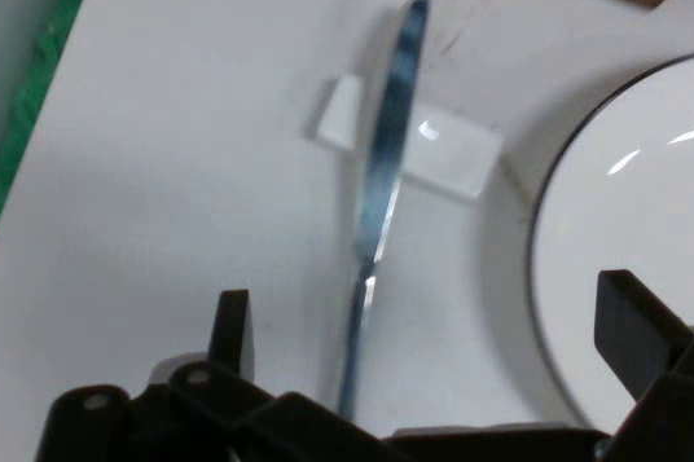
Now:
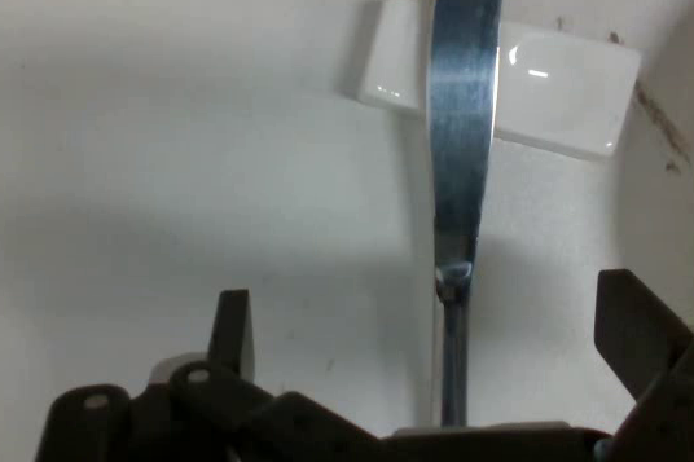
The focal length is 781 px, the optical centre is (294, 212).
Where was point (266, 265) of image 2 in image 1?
[230, 248]
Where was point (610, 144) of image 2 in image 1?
[476, 193]
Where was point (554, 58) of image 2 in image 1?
[447, 132]
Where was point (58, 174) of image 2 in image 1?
[94, 161]
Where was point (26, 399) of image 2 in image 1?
[35, 320]
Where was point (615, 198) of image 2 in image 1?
[482, 237]
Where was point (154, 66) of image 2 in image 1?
[177, 98]
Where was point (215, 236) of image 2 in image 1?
[198, 222]
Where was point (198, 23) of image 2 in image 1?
[214, 75]
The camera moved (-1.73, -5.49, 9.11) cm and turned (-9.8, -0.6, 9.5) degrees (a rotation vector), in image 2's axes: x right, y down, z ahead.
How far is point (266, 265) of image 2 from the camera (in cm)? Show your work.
In image 1: (230, 248)
Lens distortion: small
With the camera's turn undone = (230, 248) rotated by (9.8, 0.6, -9.5) degrees = (234, 124)
Parallax in y = 124 − 265 = -141 px
Pixels from centre = 124 − 212 = -88 px
Depth = (focal length × move down − pixels from centre × move ahead) / parallax = (781 × (-5.49) − (-88) × 9.11) / (-141) = (-4287.69 − (-801.68)) / (-141) = -3486.01 / (-141) = 24.7 cm
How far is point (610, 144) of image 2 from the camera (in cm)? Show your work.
In image 1: (476, 193)
Lens distortion: small
With the camera's turn undone = (476, 193) rotated by (9.8, 0.6, -9.5) degrees = (472, 26)
Parallax in x = 472 − 610 = -138 px
Pixels from centre = 472 − 294 = 178 px
Depth = (focal length × move right − pixels from centre × move ahead) / parallax = (781 × (-1.73) − 178 × 9.11) / (-138) = (-1351.13 − 1621.58) / (-138) = -2972.71 / (-138) = 21.5 cm
